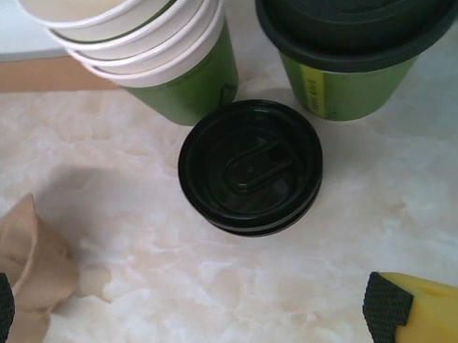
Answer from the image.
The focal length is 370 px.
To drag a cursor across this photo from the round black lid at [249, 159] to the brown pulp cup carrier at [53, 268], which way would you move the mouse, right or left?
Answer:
left
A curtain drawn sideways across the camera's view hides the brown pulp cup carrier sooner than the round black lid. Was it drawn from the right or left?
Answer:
left
